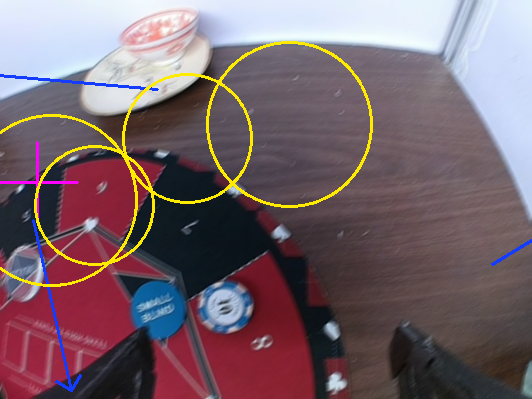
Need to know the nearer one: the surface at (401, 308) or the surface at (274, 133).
the surface at (401, 308)

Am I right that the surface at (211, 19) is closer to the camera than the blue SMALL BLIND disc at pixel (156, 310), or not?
no

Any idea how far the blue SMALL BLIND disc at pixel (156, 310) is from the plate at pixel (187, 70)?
29.9 centimeters

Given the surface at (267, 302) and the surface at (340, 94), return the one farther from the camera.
the surface at (340, 94)

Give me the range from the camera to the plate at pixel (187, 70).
34.4 centimeters

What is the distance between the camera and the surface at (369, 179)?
26.6 centimeters

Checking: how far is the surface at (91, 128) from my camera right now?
31.6 centimeters

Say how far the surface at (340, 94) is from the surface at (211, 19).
23.7 centimeters

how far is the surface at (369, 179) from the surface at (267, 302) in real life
15.1 centimeters

